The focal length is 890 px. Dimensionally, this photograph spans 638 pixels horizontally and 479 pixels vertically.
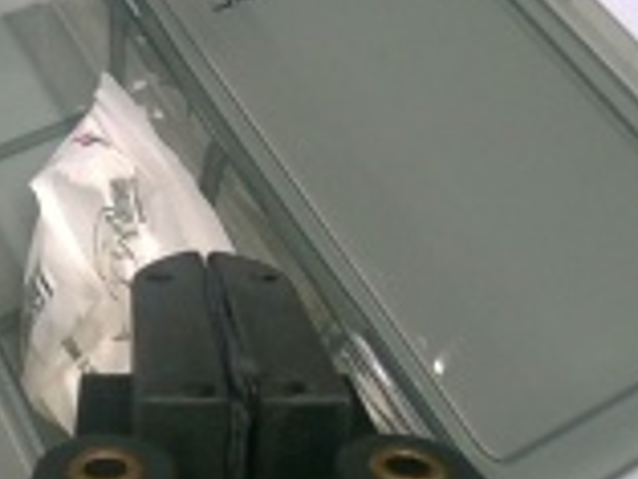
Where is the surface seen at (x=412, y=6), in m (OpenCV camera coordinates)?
(0.027, -0.072, 0.289)

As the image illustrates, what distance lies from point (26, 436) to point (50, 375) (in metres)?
0.02

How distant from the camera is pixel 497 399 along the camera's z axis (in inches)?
9.02

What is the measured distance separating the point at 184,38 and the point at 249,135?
0.04 m

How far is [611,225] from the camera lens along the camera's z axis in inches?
10.32

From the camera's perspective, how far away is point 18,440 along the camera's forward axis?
19.5cm

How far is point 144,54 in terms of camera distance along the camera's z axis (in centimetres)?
21.7

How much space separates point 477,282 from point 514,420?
3.7cm

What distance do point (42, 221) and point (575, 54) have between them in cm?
17.3

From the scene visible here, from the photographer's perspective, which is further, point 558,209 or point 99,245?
point 558,209

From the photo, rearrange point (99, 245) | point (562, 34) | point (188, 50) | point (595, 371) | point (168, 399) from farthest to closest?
1. point (562, 34)
2. point (188, 50)
3. point (595, 371)
4. point (99, 245)
5. point (168, 399)

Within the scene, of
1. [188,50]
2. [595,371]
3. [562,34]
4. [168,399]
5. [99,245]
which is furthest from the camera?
[562,34]

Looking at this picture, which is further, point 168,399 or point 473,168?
point 473,168

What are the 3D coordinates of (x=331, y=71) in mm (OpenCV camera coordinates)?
(2, -50, 269)

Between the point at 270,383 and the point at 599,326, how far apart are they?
0.18m

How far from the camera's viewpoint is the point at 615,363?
0.24 m

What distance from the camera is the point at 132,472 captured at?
0.219ft

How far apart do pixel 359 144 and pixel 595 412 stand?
0.09 meters

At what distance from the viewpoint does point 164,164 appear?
217 millimetres

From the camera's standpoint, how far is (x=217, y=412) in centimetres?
7.4

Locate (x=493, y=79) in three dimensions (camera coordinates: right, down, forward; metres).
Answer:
(0.050, -0.047, 0.281)

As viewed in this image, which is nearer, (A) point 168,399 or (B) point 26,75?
(A) point 168,399

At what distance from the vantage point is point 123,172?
0.710ft
